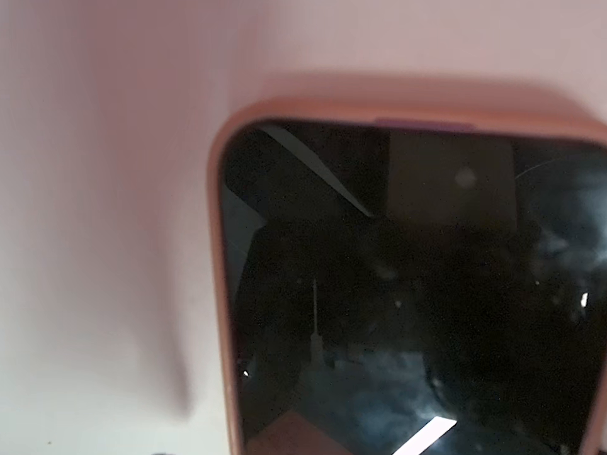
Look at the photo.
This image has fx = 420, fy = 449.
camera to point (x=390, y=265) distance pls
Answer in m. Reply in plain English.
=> Estimated at 0.076 m.
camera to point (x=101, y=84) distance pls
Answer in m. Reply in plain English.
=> Estimated at 0.091 m.
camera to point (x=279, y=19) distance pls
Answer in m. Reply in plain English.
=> Estimated at 0.076 m.
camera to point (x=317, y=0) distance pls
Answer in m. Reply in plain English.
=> Estimated at 0.073 m.
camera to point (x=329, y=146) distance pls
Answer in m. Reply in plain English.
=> Estimated at 0.074 m.
